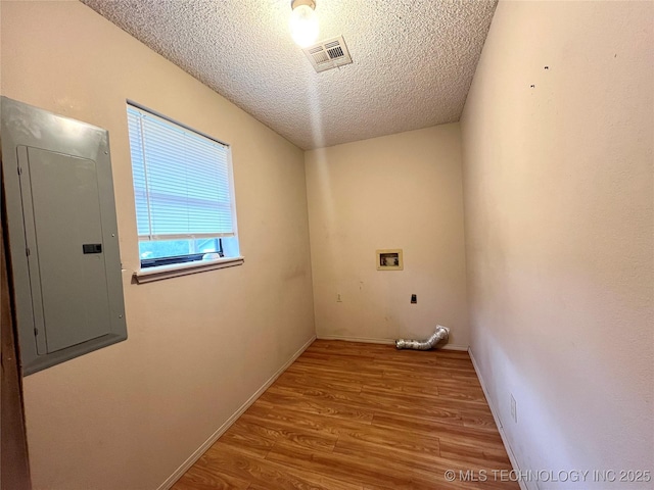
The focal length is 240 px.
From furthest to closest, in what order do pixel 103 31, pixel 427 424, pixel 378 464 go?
pixel 427 424
pixel 378 464
pixel 103 31

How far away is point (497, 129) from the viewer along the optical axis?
139 centimetres

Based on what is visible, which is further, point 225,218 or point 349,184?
point 349,184

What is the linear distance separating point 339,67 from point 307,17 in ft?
1.93

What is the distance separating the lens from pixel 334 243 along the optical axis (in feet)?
10.8

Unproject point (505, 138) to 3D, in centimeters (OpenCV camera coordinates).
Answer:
(93, -56, 127)

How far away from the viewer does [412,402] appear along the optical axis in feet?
6.45

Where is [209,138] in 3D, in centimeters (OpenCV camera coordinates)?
(-89, -81, 185)

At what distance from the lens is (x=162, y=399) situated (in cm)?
139

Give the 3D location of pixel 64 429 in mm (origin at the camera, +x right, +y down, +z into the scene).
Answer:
(-1074, 756, 997)

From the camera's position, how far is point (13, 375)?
0.63 m

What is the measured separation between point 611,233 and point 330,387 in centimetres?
222

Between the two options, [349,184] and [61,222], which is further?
[349,184]

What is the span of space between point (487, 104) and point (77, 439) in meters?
2.74

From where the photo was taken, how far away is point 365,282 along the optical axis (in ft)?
10.4

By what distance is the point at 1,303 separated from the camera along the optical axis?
62cm

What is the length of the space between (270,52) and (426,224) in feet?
7.47

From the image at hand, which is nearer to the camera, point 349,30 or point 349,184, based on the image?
point 349,30

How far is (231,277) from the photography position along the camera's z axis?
1942 millimetres

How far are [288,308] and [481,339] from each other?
1891 mm

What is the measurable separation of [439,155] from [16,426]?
337 centimetres

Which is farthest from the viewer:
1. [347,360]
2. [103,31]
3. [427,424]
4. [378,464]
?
[347,360]

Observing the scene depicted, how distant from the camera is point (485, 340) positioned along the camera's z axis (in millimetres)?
1917
